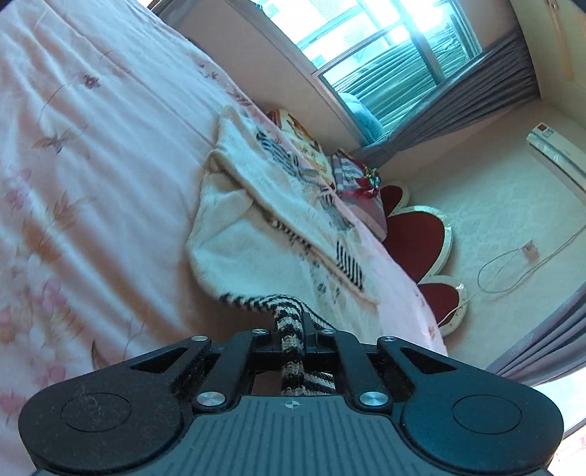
Roughly how far is the spot at (210, 28) from the pink floral bedsheet at (88, 163) in the actual scene in inches? Number only.
76.5
closer to camera: the red-and-white headboard at (415, 237) or the small white knit sweater at (256, 233)?
small white knit sweater
how far away is the pink floral bedsheet at (88, 163) from the camera in this shot
Use inches. Number only.
6.0
